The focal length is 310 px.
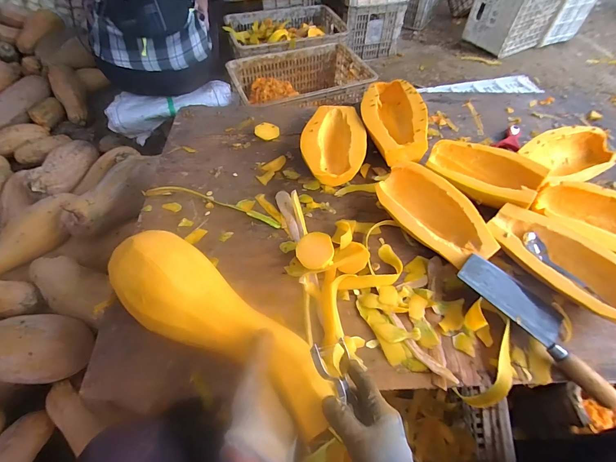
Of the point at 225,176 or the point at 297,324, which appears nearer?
the point at 297,324

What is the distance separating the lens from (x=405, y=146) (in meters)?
0.664

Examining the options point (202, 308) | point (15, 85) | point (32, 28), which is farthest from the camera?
point (32, 28)

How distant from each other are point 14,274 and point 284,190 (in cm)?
78.4

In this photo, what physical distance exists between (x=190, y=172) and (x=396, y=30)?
63.24 inches

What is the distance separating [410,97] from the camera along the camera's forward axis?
0.756 meters

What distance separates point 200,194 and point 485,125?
764 millimetres

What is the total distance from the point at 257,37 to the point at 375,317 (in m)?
1.395

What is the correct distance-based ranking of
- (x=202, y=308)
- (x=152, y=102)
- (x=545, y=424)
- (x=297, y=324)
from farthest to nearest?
(x=152, y=102) > (x=545, y=424) > (x=297, y=324) > (x=202, y=308)

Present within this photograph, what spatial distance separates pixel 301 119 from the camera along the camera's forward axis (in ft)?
2.780

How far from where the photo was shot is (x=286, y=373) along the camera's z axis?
38.4cm

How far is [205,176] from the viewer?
2.324ft

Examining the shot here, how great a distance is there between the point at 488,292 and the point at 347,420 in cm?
32.3

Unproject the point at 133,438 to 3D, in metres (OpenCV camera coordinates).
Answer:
(-0.194, 0.230, 0.341)

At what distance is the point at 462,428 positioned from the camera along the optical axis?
0.602 meters

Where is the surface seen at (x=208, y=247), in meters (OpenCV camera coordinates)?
(-0.192, 0.032, 0.590)

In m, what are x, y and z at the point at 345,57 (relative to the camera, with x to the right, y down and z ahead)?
(0.165, -0.767, 1.353)

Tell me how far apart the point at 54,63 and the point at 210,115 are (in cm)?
110.3

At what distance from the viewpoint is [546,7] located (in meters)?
1.707

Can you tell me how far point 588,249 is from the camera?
0.529 m

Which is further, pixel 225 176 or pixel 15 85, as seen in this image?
pixel 15 85

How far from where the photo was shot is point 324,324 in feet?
1.649

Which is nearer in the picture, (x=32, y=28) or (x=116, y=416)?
(x=116, y=416)
